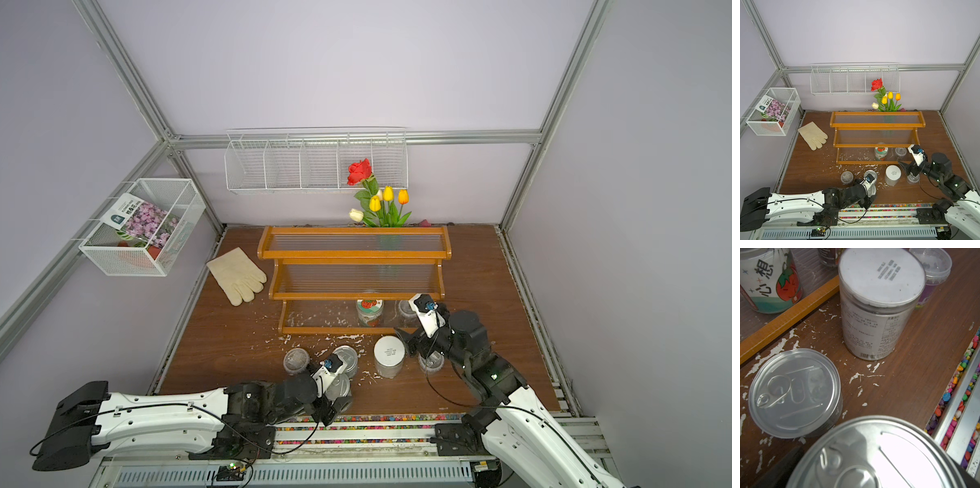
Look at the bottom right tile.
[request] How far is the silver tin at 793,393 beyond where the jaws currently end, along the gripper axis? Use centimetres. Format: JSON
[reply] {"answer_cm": 4.1}
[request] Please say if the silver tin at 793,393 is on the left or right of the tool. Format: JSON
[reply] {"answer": "left"}
